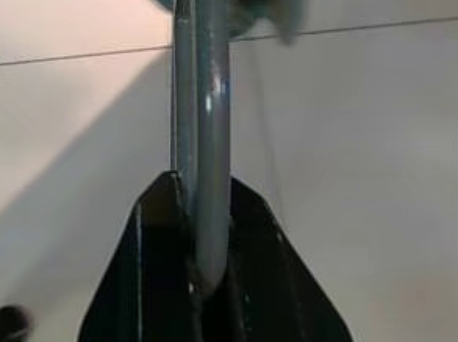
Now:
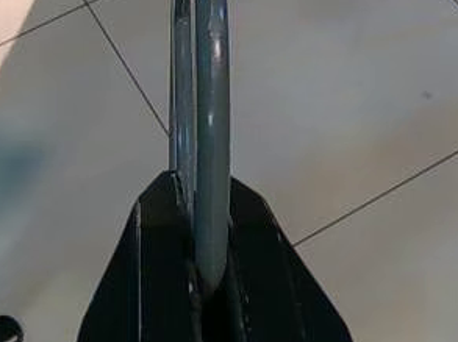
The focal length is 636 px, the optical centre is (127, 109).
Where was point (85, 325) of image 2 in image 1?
on the gripper
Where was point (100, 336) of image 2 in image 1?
on the gripper
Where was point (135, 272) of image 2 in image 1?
on the gripper
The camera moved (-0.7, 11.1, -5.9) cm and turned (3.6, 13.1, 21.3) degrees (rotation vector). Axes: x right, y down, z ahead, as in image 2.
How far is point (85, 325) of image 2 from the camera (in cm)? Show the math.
Same point in image 1: it moves with the camera, so can't triangulate
Estimated depth ≈ 8.0 cm
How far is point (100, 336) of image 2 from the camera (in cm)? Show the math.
Same point in image 1: it moves with the camera, so can't triangulate
Estimated depth ≈ 7.2 cm
